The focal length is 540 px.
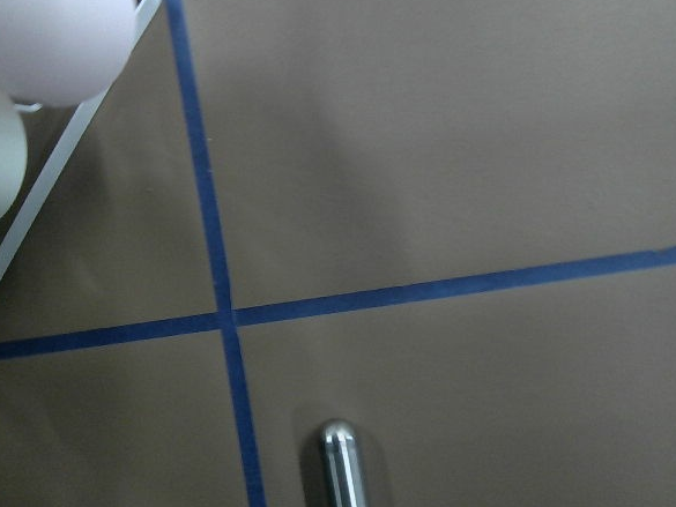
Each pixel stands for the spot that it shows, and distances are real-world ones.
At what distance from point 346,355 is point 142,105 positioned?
0.160 metres

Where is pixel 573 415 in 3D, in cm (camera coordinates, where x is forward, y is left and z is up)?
(25.5, -11.2, -7.7)

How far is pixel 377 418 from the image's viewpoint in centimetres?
25.8

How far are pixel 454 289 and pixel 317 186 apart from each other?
84 millimetres

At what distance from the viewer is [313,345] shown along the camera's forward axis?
0.855 feet

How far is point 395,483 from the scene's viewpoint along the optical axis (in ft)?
0.842

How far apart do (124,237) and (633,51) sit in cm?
26.7

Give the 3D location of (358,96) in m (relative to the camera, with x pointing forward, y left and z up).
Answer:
(0.266, -0.010, 0.078)

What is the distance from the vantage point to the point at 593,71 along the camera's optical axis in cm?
26.3

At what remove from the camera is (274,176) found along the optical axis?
0.265m

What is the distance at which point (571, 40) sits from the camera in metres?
0.264

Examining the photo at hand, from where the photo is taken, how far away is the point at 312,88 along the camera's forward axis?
26.6 cm

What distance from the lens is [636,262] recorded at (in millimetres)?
259

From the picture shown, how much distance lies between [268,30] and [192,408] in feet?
0.623

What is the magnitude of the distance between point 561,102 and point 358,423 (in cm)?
18.5

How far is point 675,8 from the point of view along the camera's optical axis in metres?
0.263

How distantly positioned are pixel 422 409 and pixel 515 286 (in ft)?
0.244

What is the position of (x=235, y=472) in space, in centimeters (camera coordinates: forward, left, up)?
(26.0, 5.0, -10.6)
